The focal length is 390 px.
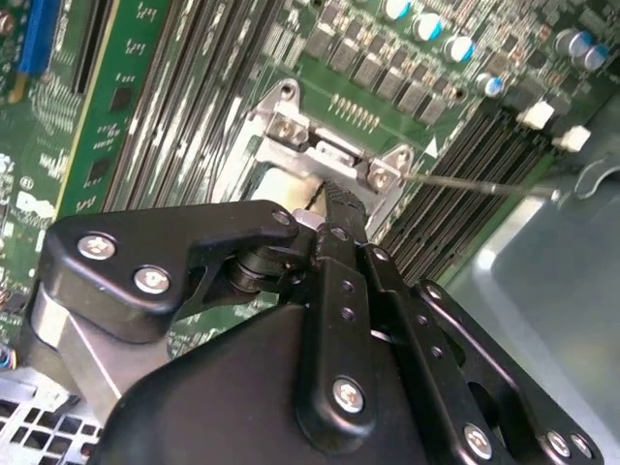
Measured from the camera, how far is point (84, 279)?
6.3 cm

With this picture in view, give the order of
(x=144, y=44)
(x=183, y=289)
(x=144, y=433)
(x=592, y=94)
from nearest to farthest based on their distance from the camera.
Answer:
(x=144, y=433), (x=183, y=289), (x=144, y=44), (x=592, y=94)

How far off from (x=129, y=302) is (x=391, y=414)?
0.167 feet

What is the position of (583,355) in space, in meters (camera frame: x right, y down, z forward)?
(0.094, 0.043, 0.130)

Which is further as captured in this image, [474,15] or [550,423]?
[474,15]

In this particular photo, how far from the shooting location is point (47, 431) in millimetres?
240

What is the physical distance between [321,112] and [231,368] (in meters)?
0.12

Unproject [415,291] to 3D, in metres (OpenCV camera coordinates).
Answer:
(0.033, 0.019, 0.119)

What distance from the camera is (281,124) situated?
154mm

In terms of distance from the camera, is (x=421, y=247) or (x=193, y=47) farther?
(x=421, y=247)

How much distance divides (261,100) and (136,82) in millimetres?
45

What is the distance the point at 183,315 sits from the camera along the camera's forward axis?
9.3 centimetres

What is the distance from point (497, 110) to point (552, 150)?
0.03m

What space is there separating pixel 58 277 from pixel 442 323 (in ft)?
0.31

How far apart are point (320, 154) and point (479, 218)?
84mm

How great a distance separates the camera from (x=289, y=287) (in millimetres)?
111

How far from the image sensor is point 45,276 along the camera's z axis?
0.07 metres

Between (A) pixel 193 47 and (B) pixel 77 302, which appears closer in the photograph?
(B) pixel 77 302

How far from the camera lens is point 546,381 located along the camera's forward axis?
0.448 feet

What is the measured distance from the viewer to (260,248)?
104 millimetres

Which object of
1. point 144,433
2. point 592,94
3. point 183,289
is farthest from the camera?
point 592,94

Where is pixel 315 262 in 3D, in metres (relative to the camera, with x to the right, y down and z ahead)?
(0.002, 0.008, 0.103)

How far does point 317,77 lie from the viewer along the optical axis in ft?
0.49
